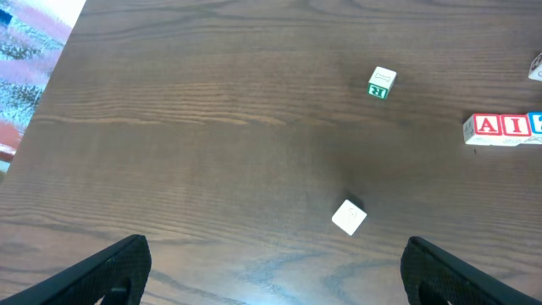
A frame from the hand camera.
which way to nudge the arm for the gift-picture cube at (483, 130), left or right
Answer: right
how far do the fingers have to go forward to get to the gift-picture cube at (483, 130)
Give it in metres. Number only.
Answer: 0.244
